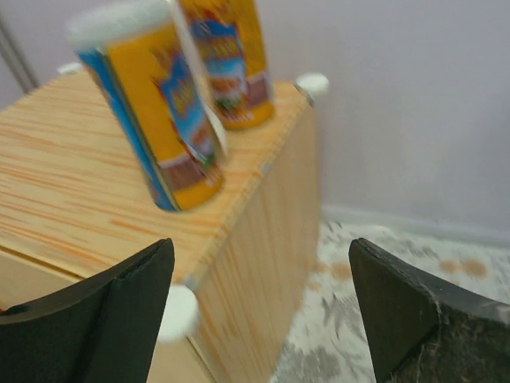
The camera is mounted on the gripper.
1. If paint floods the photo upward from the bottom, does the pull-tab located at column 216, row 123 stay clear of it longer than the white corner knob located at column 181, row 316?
yes
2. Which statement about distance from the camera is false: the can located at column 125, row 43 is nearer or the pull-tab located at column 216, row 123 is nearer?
the pull-tab is nearer
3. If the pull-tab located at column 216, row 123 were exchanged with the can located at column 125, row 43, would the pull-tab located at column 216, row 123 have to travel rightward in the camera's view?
no
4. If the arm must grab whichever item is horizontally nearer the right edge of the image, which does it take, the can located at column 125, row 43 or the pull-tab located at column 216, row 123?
the pull-tab
